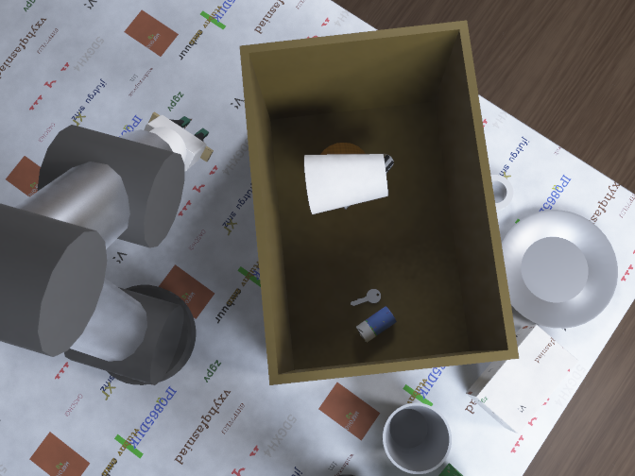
Q1. Could you estimate how far pixel [577, 402] is from the camera, in cm?
A1. approx. 163.0 centimetres

Q2. Could you estimate how far the plate seen at [558, 268] is from the camera, in cm?
A2. approx. 90.9 centimetres

Q3. Could you estimate how far the key seen at [368, 297] is from the camera, in cm?
A3. approx. 91.1 centimetres

Q4. Could you estimate how far the cup seen at [417, 438] is from the camera, in cm?
A4. approx. 87.8 centimetres

Q5. Could you estimate how far pixel [605, 114] is from the camera, in cm?
A5. approx. 175.5 centimetres

Q6. Could you estimate how far pixel [356, 9] is from the camera, in cm?
A6. approx. 183.7 centimetres

Q7. Camera-to-pixel [410, 324] range, in cm?
A7. approx. 90.6 centimetres

